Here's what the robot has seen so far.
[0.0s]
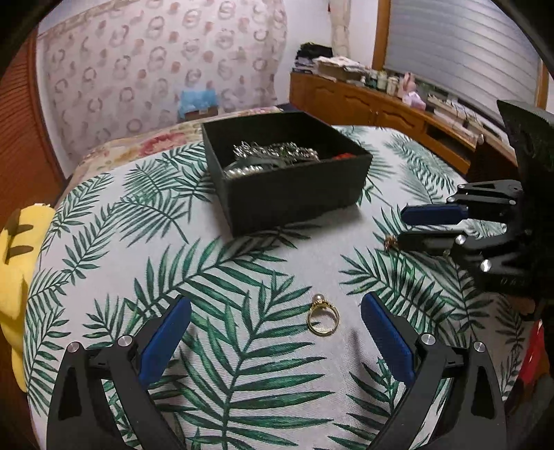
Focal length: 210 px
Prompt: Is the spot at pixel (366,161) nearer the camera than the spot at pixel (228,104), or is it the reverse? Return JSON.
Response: {"value": "spot at pixel (366,161)"}

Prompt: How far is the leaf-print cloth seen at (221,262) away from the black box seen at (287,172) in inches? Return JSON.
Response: {"value_in": 3.2}

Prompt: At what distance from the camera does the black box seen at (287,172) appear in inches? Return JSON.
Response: {"value_in": 5.5}

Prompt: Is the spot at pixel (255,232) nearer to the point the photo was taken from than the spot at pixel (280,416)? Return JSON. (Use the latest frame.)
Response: {"value": false}

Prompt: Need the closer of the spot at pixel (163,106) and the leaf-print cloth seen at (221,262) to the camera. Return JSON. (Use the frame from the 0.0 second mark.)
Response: {"value": "leaf-print cloth seen at (221,262)"}

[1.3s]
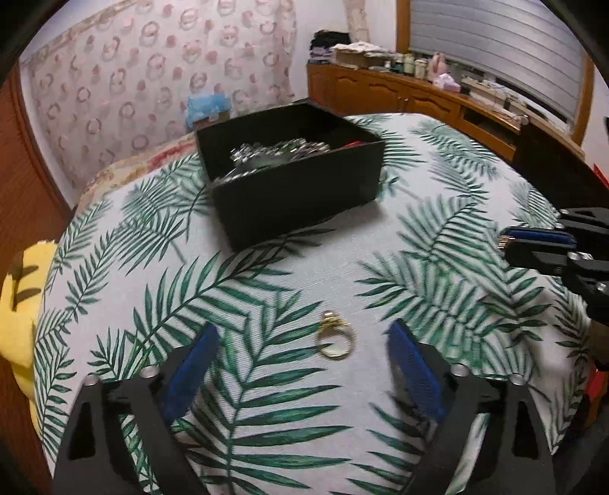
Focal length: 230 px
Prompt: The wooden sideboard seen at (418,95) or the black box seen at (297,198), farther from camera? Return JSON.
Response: {"value": "wooden sideboard"}

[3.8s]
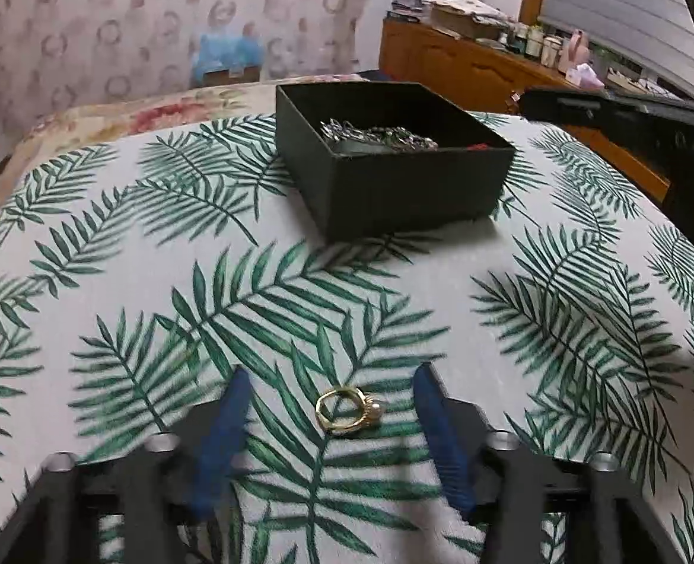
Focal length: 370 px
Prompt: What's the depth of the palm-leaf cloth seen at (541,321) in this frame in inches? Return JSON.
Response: {"value_in": 7.3}

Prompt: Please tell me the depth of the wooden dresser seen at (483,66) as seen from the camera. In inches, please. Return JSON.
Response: {"value_in": 55.2}

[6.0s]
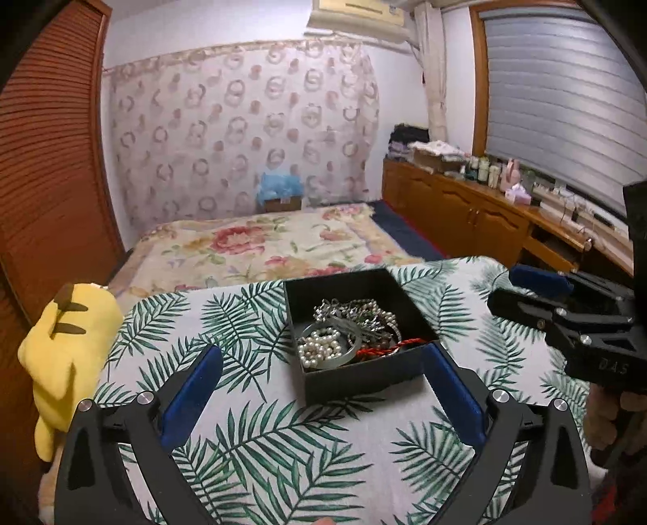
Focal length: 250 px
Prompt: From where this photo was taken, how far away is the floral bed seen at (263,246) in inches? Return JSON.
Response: {"value_in": 42.9}

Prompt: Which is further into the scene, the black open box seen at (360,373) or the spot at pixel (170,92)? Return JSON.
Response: {"value": "spot at pixel (170,92)"}

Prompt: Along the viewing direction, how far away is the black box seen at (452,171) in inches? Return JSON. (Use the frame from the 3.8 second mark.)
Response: {"value_in": 7.9}

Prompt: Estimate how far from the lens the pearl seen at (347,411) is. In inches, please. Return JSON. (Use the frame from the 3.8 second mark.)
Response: {"value_in": 5.6}

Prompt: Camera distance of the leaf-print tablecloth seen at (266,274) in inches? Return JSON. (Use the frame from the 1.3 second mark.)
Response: {"value_in": 5.9}

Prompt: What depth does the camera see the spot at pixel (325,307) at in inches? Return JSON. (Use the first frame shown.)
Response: {"value_in": 5.3}

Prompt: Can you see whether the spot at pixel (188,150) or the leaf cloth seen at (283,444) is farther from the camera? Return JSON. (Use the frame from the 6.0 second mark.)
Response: {"value": "spot at pixel (188,150)"}

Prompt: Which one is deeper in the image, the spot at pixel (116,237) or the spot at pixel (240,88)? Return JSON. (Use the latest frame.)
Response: {"value": "spot at pixel (240,88)"}

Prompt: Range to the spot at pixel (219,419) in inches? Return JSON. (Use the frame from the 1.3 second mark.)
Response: {"value_in": 3.8}

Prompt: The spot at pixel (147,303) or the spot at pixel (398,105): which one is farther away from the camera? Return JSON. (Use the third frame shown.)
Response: {"value": "spot at pixel (398,105)"}

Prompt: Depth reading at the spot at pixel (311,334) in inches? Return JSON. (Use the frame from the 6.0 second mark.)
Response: {"value_in": 10.7}

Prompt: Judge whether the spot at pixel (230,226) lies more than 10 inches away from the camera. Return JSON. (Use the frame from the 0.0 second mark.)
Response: {"value": false}

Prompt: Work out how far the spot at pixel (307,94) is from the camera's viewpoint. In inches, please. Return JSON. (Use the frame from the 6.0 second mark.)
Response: {"value_in": 65.0}

